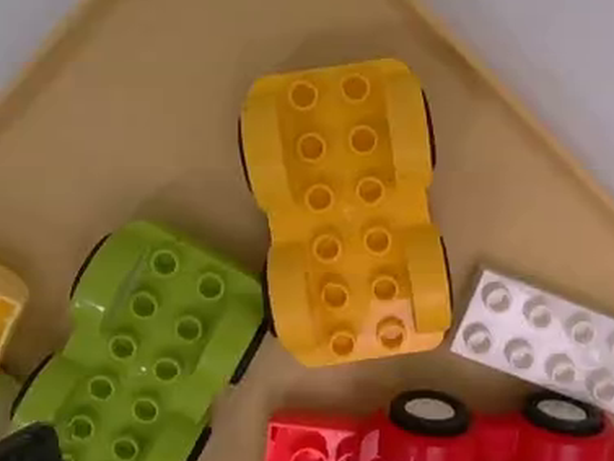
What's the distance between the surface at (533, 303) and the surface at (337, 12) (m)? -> 0.119 m
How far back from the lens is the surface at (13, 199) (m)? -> 0.234 m
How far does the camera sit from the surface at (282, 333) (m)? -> 0.202 m
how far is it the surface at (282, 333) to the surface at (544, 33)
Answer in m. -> 0.135 m
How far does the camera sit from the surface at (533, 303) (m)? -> 0.214 m
